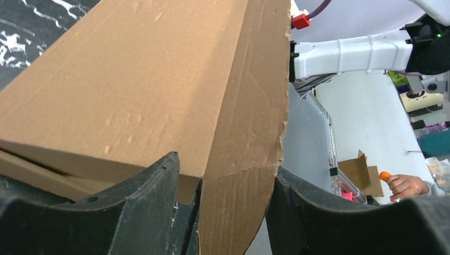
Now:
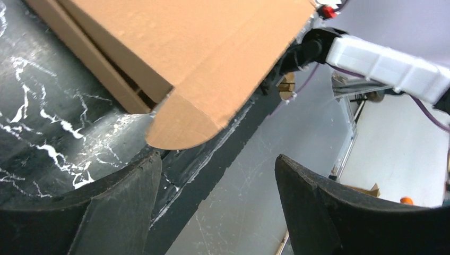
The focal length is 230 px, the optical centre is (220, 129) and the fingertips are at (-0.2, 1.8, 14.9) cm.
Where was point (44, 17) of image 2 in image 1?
[2, 171]
